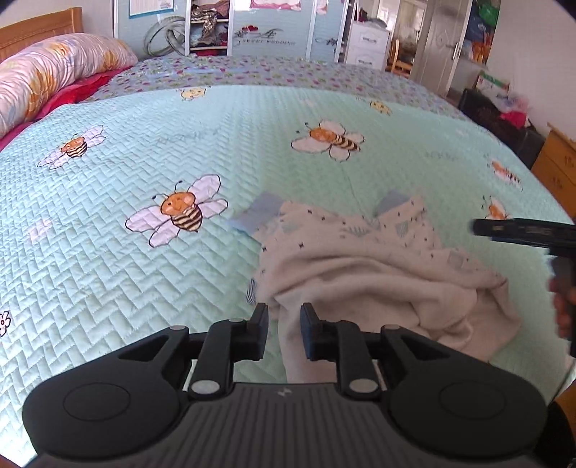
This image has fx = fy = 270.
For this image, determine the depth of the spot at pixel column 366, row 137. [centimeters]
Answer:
Depth: 54 centimeters.
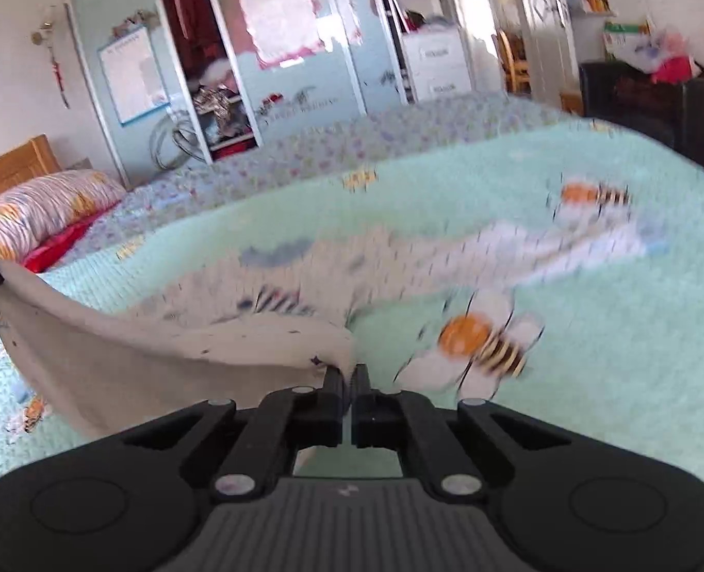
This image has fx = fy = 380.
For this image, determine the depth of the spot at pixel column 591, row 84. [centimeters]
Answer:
Depth: 125 centimeters.
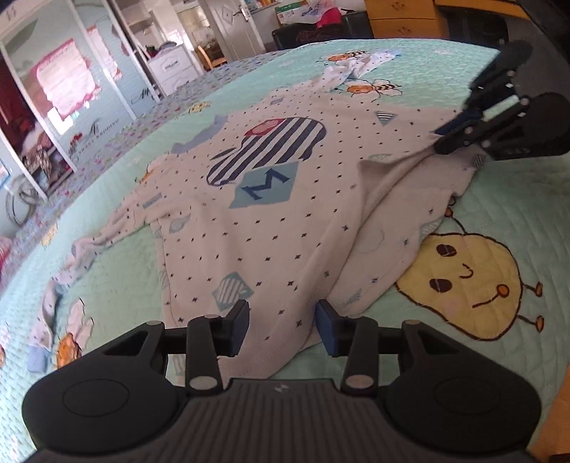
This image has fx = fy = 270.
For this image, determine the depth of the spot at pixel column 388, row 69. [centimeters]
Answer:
Depth: 42 centimeters.
